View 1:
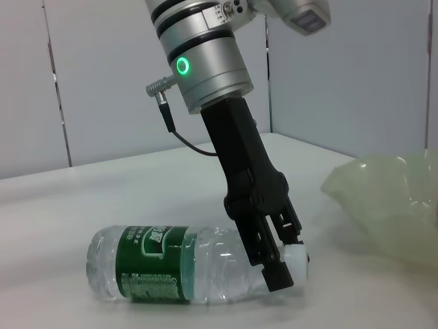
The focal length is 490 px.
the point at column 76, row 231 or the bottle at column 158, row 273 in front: The bottle at column 158, row 273
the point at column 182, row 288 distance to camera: 378 mm
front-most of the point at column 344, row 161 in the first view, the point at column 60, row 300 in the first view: The point at column 60, row 300 in the first view
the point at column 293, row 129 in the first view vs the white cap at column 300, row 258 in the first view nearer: The white cap at column 300, row 258 in the first view
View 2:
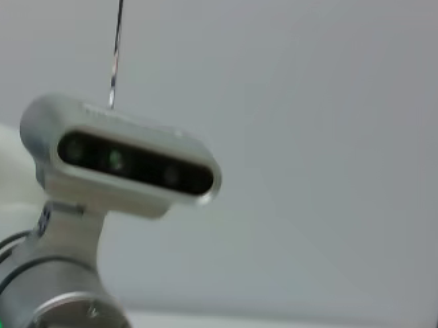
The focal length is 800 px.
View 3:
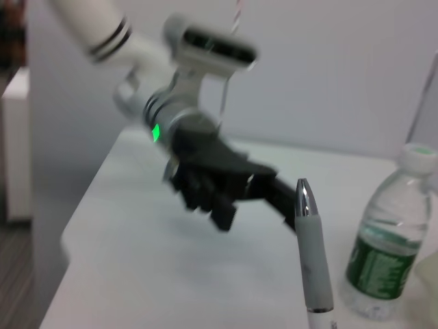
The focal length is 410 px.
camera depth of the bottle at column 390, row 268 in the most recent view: 399 mm
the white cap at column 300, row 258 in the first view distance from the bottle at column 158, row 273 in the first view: 110 mm
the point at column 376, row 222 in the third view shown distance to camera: 401 mm
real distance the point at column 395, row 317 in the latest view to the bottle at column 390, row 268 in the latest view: 78 mm
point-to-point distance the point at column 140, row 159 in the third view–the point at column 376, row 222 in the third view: 426 mm
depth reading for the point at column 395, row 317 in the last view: 441 mm
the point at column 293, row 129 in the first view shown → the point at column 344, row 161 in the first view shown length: 178 mm
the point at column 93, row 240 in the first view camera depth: 408 mm
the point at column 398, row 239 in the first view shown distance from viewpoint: 423 mm
